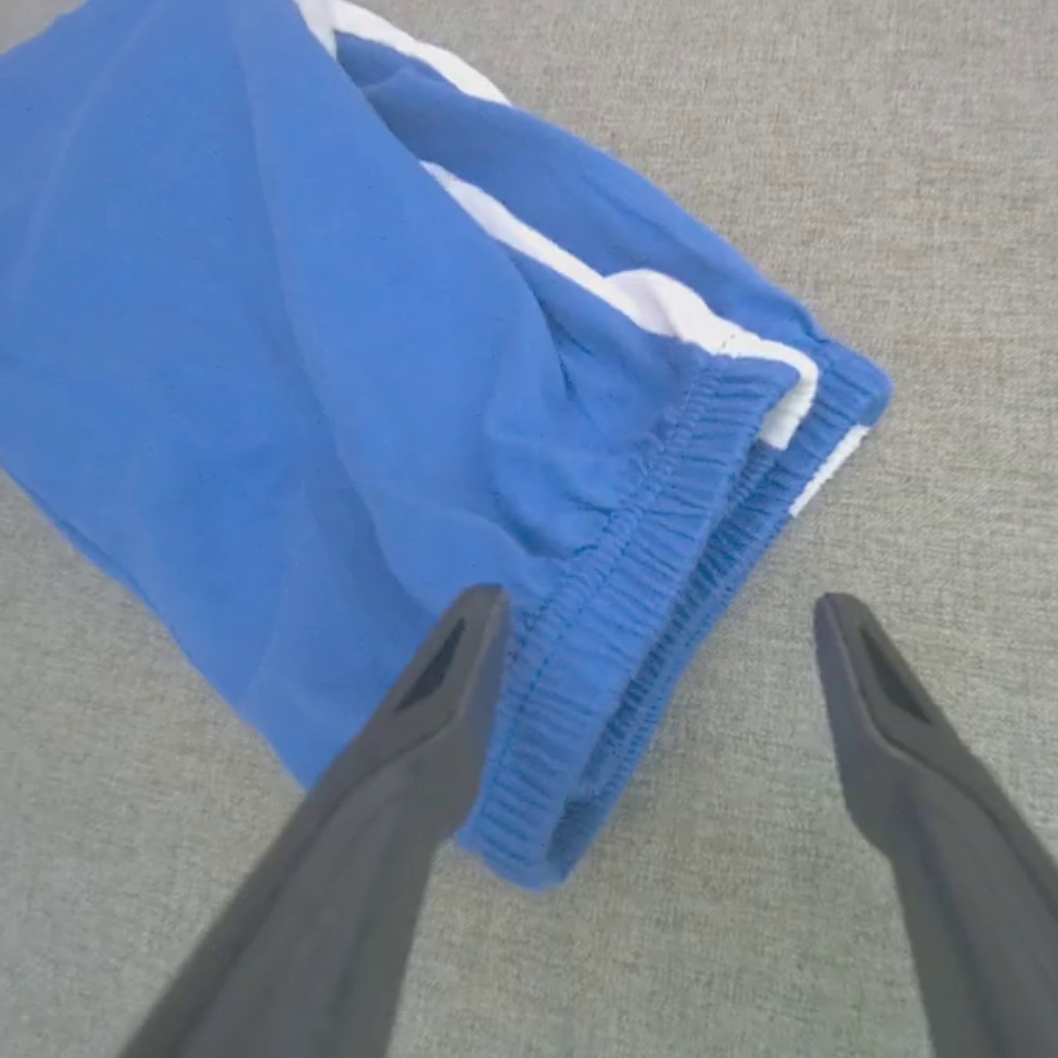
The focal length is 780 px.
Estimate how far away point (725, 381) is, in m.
0.13
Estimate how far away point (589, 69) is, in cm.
20.5
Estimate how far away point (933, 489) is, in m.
0.16
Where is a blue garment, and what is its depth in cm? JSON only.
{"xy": [343, 343], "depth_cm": 14.8}
